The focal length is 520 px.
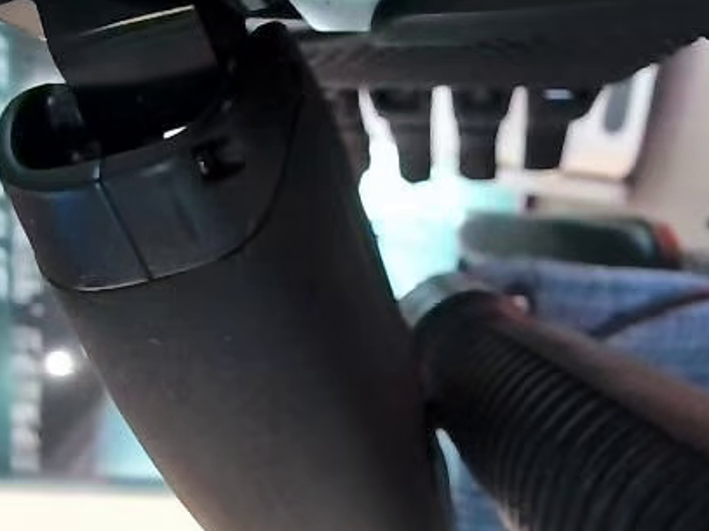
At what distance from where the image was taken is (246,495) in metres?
0.076

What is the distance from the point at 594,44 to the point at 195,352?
0.205ft

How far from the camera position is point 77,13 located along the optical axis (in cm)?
5.6

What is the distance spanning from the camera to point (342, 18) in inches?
2.54

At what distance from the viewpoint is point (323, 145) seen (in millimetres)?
63

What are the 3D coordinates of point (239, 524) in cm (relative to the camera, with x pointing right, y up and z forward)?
(-1.6, -3.8, 8.0)

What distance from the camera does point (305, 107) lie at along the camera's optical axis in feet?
0.202

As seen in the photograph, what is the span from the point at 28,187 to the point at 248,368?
30mm

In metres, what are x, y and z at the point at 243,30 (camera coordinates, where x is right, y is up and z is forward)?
(-0.012, 0.027, 0.061)

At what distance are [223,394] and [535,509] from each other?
44 mm

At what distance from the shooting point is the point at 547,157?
0.573 ft

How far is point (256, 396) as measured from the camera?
0.069 meters

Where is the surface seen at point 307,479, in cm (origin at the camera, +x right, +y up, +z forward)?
(-0.6, -3.0, 7.5)

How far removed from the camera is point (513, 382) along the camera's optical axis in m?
0.085

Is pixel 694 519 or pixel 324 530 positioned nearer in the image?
pixel 694 519

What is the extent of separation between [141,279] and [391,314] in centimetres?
3.2

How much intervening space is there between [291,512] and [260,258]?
40 millimetres

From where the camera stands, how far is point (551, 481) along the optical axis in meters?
0.069

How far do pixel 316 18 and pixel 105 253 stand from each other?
1.46 inches

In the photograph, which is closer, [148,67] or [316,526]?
[148,67]
